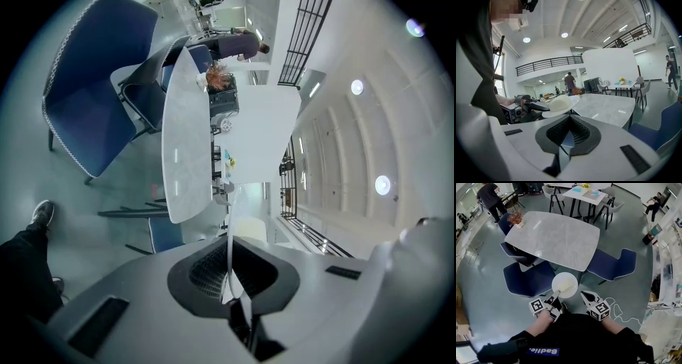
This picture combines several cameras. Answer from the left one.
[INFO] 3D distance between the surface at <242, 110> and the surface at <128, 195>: 4.0 metres
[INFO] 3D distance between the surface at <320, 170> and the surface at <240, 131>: 5.5 metres
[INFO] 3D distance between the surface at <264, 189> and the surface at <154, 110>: 5.8 metres
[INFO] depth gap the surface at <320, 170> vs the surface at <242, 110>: 1.8 metres
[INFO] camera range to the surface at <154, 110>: 0.6 metres
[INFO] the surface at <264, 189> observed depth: 5.7 metres
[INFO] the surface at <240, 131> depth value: 3.4 metres
